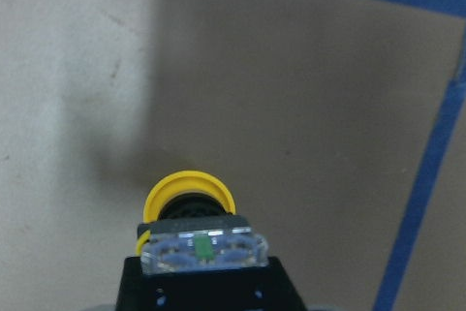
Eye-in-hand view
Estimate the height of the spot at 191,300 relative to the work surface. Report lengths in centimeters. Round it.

9 centimetres

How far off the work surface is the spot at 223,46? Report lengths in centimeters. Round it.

0 centimetres

